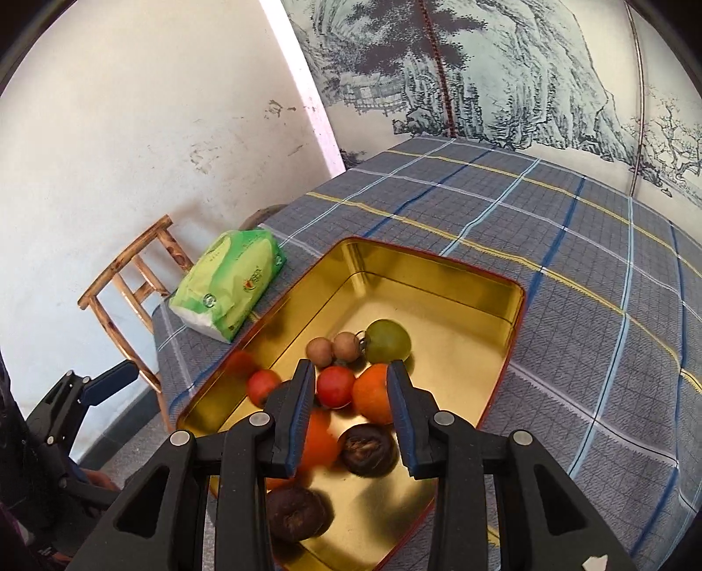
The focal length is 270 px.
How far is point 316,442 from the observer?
16.8 cm

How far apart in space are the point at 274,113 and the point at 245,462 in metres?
1.06

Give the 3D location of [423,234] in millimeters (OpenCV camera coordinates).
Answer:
(89, -76, 310)

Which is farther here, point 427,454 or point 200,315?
point 200,315

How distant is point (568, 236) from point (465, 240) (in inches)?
5.57

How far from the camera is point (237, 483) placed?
5.1 cm

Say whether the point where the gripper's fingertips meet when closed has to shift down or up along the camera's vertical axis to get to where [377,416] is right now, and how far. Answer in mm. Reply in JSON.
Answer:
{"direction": "down", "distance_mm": 40}

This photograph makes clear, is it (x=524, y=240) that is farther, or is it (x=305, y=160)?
(x=305, y=160)

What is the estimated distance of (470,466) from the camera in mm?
55

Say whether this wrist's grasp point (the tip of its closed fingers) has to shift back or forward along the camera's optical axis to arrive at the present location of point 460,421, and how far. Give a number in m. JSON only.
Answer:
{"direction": "back", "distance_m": 0.055}

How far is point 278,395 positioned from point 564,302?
0.25 m

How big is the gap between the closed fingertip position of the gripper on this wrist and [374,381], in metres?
0.04

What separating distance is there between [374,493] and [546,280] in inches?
9.56

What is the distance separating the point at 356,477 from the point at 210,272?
24.4 cm

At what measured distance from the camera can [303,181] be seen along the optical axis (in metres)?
1.01

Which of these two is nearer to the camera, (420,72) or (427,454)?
(427,454)

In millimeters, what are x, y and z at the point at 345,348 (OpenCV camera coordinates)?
(-3, 39, 208)

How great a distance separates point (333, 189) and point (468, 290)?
34.2 centimetres

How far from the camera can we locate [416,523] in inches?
3.76

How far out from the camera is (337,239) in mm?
348

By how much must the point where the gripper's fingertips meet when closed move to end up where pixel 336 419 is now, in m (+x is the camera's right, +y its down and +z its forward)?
(-0.011, 0.056, 0.063)

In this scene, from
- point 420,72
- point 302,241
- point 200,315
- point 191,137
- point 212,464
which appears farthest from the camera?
point 191,137

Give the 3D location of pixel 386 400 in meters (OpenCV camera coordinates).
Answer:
(0.023, 0.064, 0.160)

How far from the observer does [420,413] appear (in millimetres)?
81

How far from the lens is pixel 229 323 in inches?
10.51

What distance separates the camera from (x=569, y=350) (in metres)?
0.17

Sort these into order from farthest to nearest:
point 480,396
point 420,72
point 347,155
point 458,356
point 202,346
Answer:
1. point 347,155
2. point 420,72
3. point 202,346
4. point 458,356
5. point 480,396
